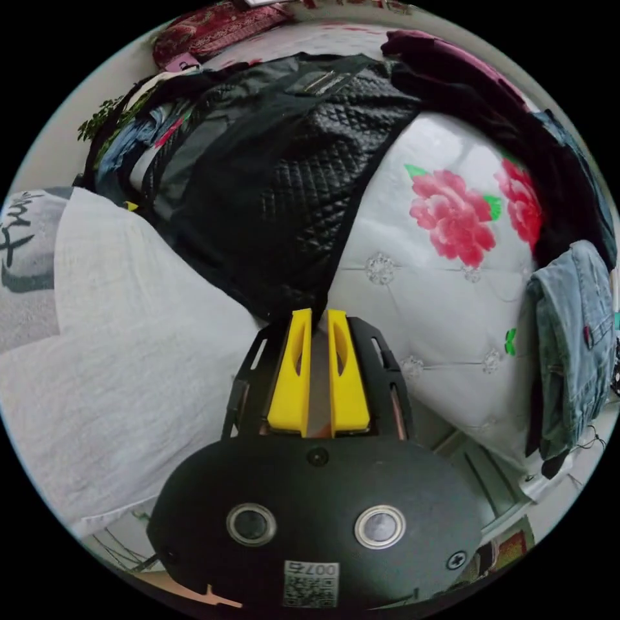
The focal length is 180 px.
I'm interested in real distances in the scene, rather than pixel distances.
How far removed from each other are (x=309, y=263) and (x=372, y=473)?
0.17 m

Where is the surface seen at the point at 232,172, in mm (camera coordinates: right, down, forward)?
(-96, -183, 178)

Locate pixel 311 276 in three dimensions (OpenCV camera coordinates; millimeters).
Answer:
(4, -38, 175)

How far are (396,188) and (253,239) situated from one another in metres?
0.17

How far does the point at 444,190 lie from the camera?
0.454ft

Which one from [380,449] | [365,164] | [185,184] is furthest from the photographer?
[185,184]

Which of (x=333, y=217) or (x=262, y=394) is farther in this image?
(x=333, y=217)

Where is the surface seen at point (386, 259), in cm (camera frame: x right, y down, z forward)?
(7.5, -5.3, 15.9)

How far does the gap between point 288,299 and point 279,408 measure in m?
0.13

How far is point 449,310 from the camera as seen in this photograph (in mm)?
148

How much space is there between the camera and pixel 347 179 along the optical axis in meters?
0.16

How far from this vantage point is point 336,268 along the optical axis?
16.9 cm

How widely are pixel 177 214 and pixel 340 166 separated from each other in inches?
9.23

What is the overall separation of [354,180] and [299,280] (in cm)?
12.3

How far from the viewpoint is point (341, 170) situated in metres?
0.16

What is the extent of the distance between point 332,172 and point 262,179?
0.08 meters

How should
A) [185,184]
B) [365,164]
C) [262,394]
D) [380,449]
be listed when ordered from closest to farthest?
1. [380,449]
2. [262,394]
3. [365,164]
4. [185,184]

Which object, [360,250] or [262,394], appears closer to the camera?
[262,394]

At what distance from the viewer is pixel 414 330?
158mm

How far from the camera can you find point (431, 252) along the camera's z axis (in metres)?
0.15

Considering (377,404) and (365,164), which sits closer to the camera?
(377,404)

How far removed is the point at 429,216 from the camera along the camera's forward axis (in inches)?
5.79

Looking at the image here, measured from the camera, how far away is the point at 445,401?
16.0 centimetres
